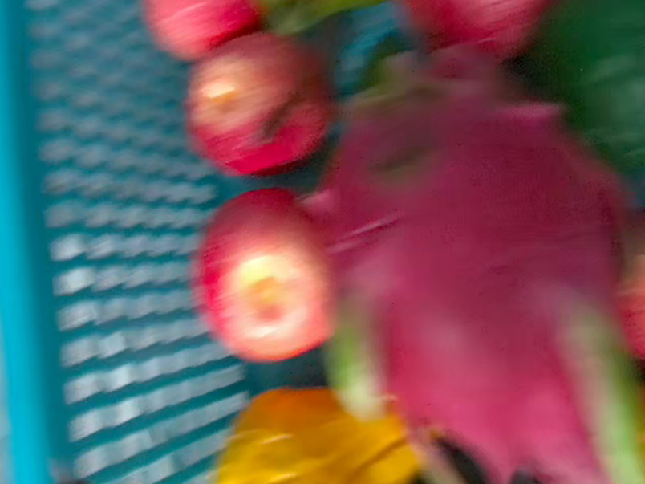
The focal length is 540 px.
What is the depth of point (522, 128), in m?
0.136
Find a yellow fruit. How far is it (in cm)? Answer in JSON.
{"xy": [314, 473], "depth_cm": 17.4}
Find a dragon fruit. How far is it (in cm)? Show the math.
Location: (469, 212)
Endpoints: (329, 363), (616, 327)
Apparent span = sqrt((616 - 329)^2 + (363 - 327)^2) = 289 px
Physical span: about 7.0 cm
Depth = focal length * physical span / apparent span = 540 * 7.0 / 289 = 13.1 cm
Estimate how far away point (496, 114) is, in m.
0.139
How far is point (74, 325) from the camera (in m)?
0.174
